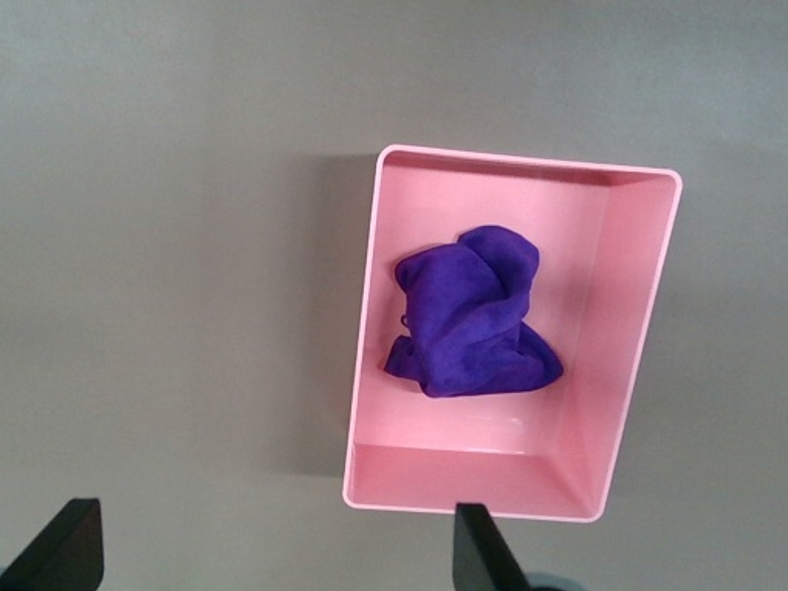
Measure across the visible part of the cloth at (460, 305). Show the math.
Actual size ≈ 15.0 cm
Opposite edges: (448, 244), (479, 395)
Apparent size = √((479 - 448)² + (395 - 244)²) = 154 px
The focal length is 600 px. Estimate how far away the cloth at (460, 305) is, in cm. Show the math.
Depth = focal length · actual size / apparent size = 600 · 15.0 / 154 = 58.4 cm
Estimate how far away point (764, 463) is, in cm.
64.4
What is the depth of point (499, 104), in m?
0.543
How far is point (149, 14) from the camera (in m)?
0.521
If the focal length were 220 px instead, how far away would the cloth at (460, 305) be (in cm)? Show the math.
Depth = focal length · actual size / apparent size = 220 · 15.0 / 154 = 21.4 cm
